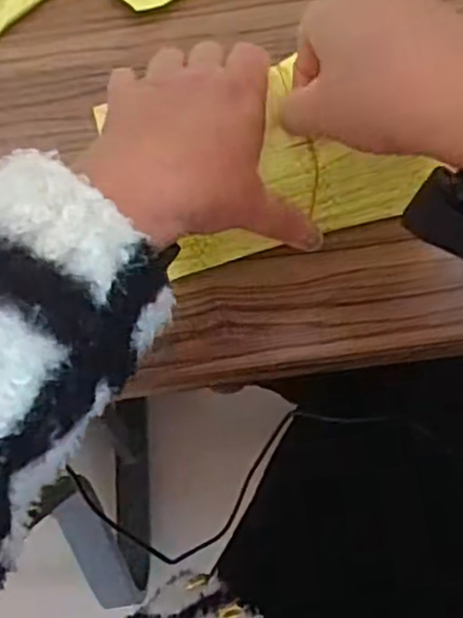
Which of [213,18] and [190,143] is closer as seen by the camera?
[190,143]

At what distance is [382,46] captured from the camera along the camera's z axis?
0.305 meters

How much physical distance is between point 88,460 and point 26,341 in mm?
863

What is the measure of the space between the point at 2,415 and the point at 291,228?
19.7 centimetres

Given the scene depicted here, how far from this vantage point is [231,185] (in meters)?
0.340

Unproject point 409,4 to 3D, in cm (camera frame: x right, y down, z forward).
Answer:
(8.1, -13.7, 32.1)

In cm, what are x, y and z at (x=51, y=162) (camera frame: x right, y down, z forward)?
(-7.3, -5.9, 29.4)

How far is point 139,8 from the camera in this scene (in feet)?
1.781

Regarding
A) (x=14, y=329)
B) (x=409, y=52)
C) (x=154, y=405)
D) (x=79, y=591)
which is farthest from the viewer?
(x=154, y=405)

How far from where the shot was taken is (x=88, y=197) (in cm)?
28.7

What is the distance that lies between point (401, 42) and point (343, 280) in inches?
6.02

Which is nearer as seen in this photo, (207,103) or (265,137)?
(207,103)

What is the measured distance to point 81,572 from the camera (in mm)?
894

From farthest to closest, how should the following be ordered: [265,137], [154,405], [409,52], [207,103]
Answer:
[154,405]
[265,137]
[207,103]
[409,52]

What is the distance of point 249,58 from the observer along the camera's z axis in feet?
1.278

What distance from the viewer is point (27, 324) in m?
0.268

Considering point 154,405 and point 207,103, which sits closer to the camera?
point 207,103

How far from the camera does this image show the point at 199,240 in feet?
1.355

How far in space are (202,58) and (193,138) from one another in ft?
0.309

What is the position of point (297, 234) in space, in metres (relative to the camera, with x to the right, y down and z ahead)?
(0.037, -0.042, 0.398)

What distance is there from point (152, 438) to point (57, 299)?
891 millimetres

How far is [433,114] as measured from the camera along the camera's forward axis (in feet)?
0.947
